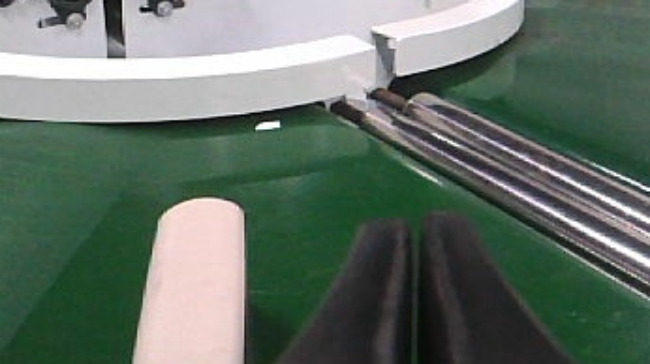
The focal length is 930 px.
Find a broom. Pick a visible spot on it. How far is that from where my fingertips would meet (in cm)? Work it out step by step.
Where the fingertips would meet: at (411, 282), depth ≈ 12.0 cm
Broom: at (192, 336), depth ≈ 32.2 cm
Ahead = object depth − fingertip depth = 32.2 − 12.0 = 20.2 cm
Right of the fingertips ≈ -7.5 cm
Down from the fingertips ≈ 6.9 cm
Straight-line distance = √(ahead² + right² + down²) = √(20.2² + (-7.5)² + 6.9²) = 22.6 cm
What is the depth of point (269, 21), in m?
1.180
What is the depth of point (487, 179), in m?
0.579
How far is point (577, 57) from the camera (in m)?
0.824
